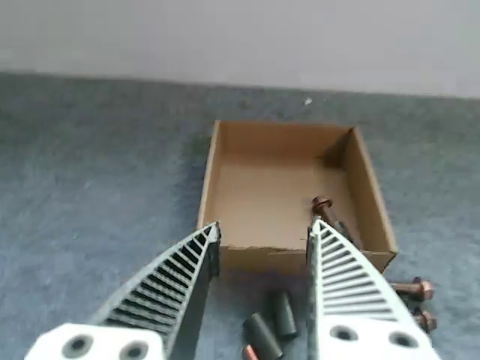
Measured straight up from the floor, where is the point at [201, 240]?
Its height is 16.6 cm.
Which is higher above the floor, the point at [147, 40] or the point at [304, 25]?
It's the point at [304, 25].
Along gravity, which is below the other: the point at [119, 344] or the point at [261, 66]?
It's the point at [261, 66].
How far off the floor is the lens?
It's 27.2 cm up.
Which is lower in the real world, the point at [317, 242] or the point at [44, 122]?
It's the point at [44, 122].
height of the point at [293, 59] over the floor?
It's 4.6 cm up.
